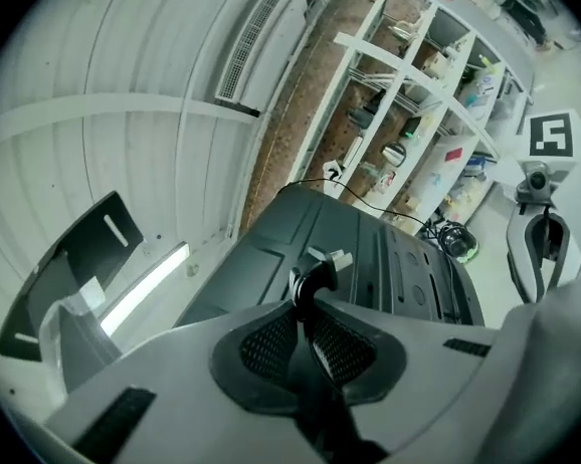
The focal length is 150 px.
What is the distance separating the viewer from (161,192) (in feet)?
3.536

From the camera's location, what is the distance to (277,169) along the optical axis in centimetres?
186.6

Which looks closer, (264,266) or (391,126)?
(264,266)

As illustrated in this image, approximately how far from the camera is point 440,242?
103.6 centimetres

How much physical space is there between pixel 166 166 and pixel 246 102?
0.949 m

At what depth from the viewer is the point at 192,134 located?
1.022m

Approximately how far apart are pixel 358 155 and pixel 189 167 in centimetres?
145.5

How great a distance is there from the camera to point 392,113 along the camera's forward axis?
1220 millimetres

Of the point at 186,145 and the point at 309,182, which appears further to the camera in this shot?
the point at 309,182

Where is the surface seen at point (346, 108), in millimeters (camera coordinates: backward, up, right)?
(-1331, 1353, 592)

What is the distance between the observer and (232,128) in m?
1.383

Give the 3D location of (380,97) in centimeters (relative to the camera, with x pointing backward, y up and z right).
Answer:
(-89.0, 111.8, 72.7)

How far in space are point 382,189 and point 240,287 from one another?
145.9cm

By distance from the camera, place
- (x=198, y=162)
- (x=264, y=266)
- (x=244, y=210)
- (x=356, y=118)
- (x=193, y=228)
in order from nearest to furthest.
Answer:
1. (x=264, y=266)
2. (x=356, y=118)
3. (x=198, y=162)
4. (x=193, y=228)
5. (x=244, y=210)

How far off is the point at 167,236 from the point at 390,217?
7.448 feet

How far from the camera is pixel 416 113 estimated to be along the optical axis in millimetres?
1021

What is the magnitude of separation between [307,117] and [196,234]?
1.960 m

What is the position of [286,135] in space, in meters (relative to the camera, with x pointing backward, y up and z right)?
(-1.646, 1.163, -0.053)

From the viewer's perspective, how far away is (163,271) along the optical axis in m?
1.184

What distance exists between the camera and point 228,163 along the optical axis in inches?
66.43

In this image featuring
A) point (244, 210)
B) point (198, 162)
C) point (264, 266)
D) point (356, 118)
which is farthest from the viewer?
point (244, 210)

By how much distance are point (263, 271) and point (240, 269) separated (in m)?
0.040
